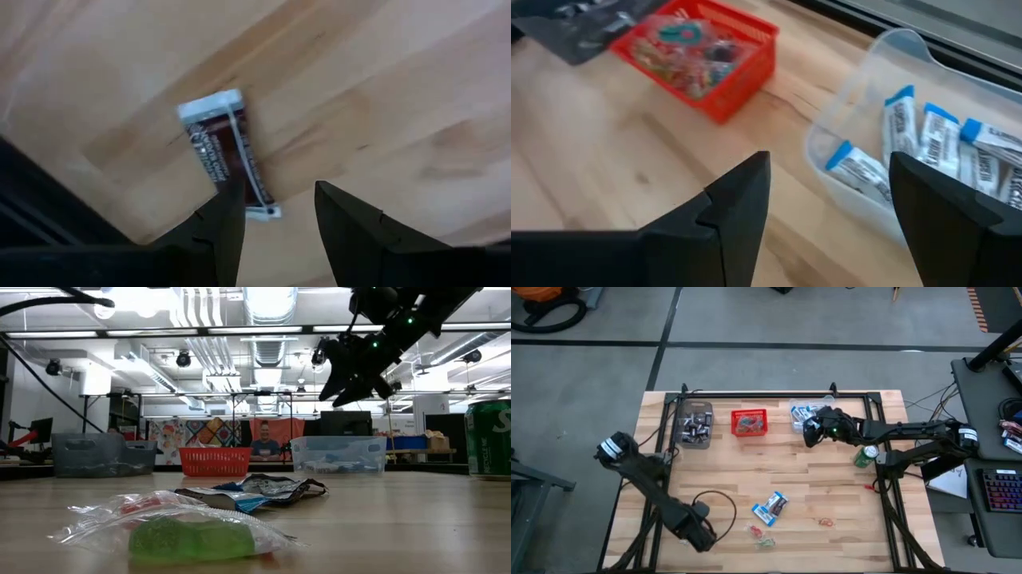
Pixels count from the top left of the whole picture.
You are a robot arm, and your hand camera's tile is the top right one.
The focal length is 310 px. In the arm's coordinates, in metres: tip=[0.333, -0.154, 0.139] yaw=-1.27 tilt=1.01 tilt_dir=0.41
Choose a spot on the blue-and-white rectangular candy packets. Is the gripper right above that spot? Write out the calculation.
Blue-and-white rectangular candy packets: at (978, 161)
Where the gripper would land: (856, 257)
Gap right in the picture ≈ 0.098 m
Gap up in the picture ≈ 0.060 m
Picture right, in the arm's axes = (cos(yaw), sin(yaw)) = (cos(-1.27), sin(-1.27)) = (0.296, -0.955)
Picture up, in the arm's axes = (-sin(yaw), cos(yaw)) = (0.955, 0.296)
Move = gap right × picture right + gap up × picture up = 0.098 × (0.296, -0.955) + 0.060 × (0.955, 0.296) = (0.086, -0.076) m
Target = tip + move = (0.333, -0.154) + (0.086, -0.076) = (0.419, -0.230) m
Length of the move = √(0.086² + (-0.076)²) = 0.115 m
Lined up (within 0.02 m)? 0.115 ≥ 0.02, so no
